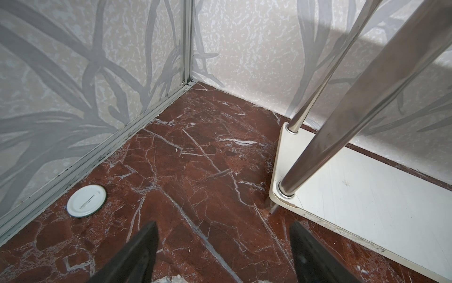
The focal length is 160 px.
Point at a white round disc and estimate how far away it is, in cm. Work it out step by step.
Pixel: (87, 199)
Edges: (80, 188), (92, 213)
Apparent size = sqrt((92 - 80)^2 + (213 - 188)^2) = 28 px
Physical size: about 4.4 cm
Depth = focal length * physical size / apparent size = 160 * 4.4 / 28 = 25.1 cm
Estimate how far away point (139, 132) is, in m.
0.353
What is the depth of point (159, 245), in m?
0.228
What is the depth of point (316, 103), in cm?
50.2
